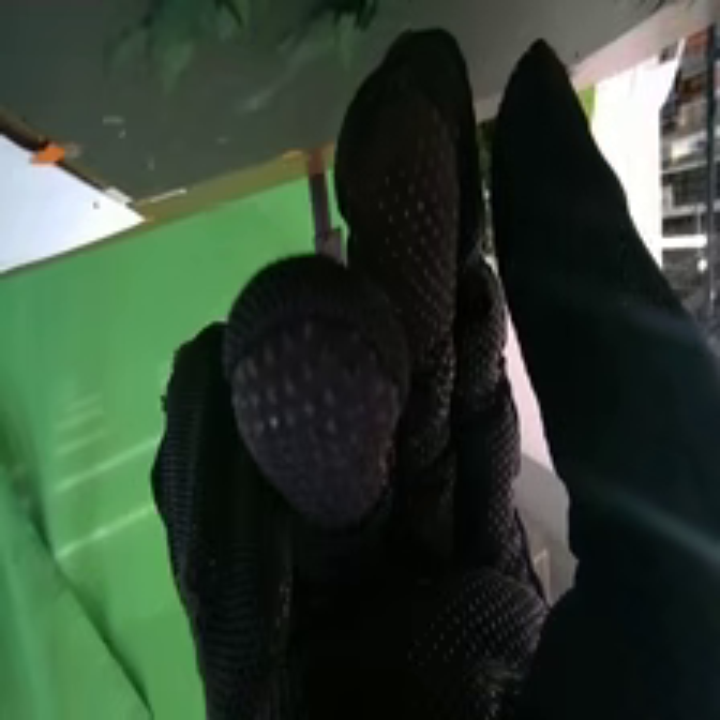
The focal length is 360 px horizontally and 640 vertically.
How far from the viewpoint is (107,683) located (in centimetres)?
115.0

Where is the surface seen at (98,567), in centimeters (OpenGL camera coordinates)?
(-84.7, -37.7, -114.8)

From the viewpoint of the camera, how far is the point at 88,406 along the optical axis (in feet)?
3.651

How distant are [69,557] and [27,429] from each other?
9.94 inches

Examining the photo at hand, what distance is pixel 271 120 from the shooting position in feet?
0.701

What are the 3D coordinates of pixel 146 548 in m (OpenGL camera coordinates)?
(-0.714, -0.353, -1.185)

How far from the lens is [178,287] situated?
116.9cm

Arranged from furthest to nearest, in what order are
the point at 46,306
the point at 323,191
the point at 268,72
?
1. the point at 46,306
2. the point at 323,191
3. the point at 268,72

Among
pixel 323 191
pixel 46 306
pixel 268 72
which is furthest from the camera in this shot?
pixel 46 306

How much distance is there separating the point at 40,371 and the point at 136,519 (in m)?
0.366

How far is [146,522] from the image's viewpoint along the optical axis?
1184 mm

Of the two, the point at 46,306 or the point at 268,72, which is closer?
the point at 268,72

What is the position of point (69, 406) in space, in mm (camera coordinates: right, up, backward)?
(-895, -84, -1094)

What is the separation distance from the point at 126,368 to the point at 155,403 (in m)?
0.104

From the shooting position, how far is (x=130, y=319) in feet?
3.712

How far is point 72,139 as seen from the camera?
0.149m

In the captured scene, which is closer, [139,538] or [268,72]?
[268,72]

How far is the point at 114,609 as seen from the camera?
1.158m

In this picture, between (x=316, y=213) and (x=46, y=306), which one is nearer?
(x=316, y=213)

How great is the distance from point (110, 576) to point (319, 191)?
116.2 centimetres

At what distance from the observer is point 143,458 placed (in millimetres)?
1175

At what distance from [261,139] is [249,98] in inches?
2.43

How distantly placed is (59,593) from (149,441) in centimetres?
35.7
